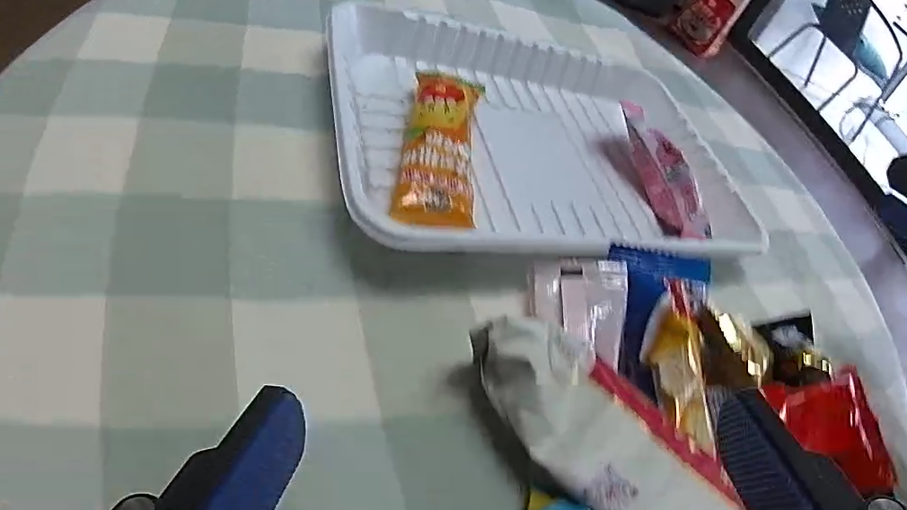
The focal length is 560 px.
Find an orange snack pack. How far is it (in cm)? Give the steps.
Position in the image: (435, 161)
Endpoints: (402, 147), (471, 153)
Size in pixels = √((471 - 402)² + (153 - 147)²) = 69 px
Physical size ≈ 3.6 cm
Depth = focal length · physical size / size in pixels = 560 · 3.6 / 69 = 29.2 cm
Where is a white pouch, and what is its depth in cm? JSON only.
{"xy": [597, 449], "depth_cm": 19.6}
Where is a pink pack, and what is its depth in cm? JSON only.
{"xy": [665, 180], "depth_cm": 35.5}
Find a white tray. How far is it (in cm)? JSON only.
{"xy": [571, 135], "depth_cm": 39.0}
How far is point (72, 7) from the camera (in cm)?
91.2
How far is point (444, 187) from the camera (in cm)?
27.3
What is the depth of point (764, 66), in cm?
248.0
